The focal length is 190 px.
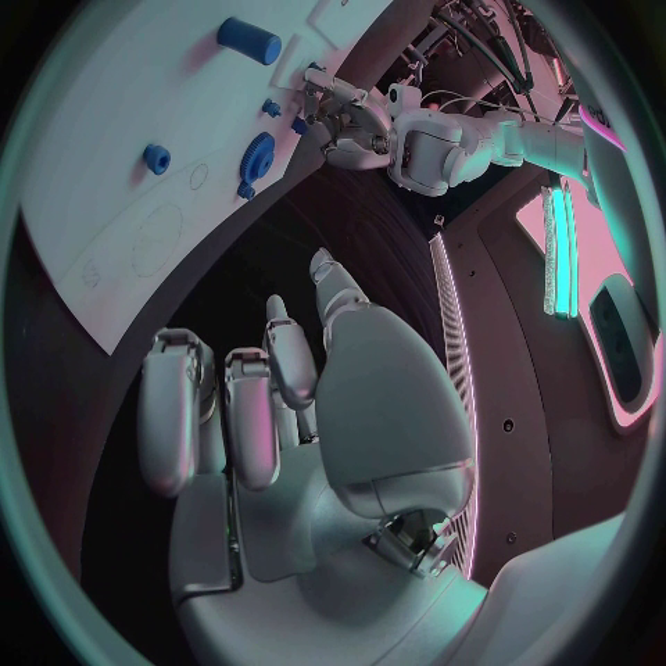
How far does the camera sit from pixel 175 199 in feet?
0.390

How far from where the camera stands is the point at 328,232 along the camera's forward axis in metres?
1.058

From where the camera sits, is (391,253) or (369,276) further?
(391,253)

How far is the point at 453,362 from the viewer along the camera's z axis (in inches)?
59.91

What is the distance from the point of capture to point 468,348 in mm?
1474

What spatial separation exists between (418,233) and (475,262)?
931mm

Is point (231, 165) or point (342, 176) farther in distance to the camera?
point (342, 176)

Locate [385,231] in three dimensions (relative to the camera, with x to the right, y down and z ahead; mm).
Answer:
(538, -772, 1635)

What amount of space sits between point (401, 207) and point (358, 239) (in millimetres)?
1720

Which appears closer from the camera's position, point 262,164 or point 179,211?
point 179,211

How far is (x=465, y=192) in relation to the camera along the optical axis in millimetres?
2126

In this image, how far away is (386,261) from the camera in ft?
4.670

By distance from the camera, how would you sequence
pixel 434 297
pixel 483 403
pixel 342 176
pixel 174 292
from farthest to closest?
pixel 434 297 > pixel 342 176 > pixel 483 403 > pixel 174 292

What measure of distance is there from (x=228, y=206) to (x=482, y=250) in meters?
2.612

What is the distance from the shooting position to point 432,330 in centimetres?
156.8

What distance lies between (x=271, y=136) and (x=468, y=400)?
5.753ft

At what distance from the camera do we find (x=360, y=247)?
123.6cm

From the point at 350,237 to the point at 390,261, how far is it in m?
0.461

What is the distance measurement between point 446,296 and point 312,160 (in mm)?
2040

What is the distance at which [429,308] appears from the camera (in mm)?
1699

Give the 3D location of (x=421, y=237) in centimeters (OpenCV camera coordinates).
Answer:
(137.7, -112.5, 245.2)

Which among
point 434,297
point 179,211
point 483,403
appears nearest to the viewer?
point 179,211

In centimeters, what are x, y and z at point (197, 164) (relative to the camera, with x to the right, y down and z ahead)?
(-11.9, -12.3, 12.0)
